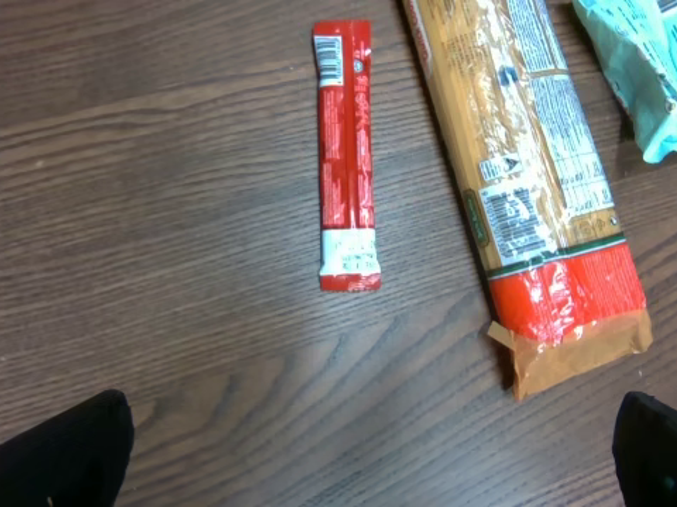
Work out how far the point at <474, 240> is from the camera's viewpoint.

26.8 cm

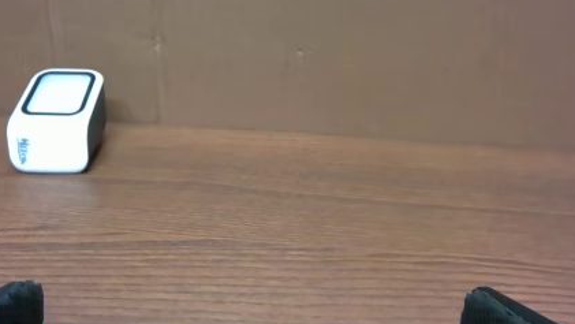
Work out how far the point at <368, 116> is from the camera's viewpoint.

61.3 cm

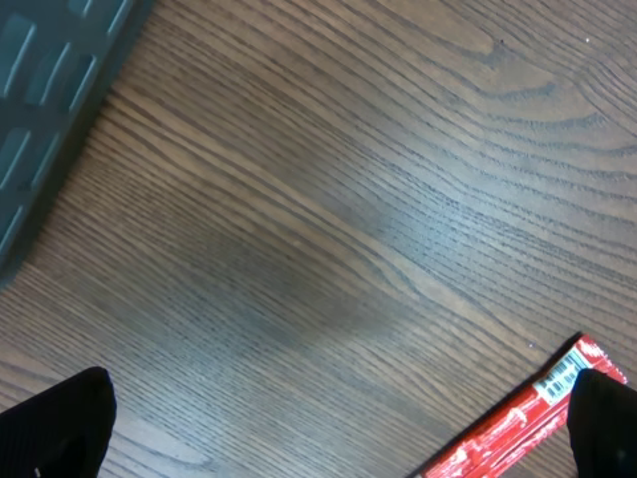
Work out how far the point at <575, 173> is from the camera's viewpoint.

22.9 cm

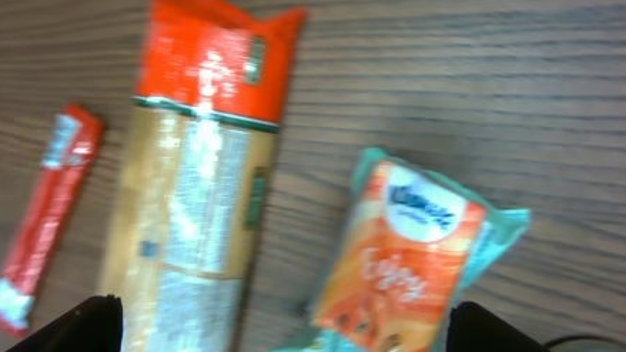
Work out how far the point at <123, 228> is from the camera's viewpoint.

24.7 cm

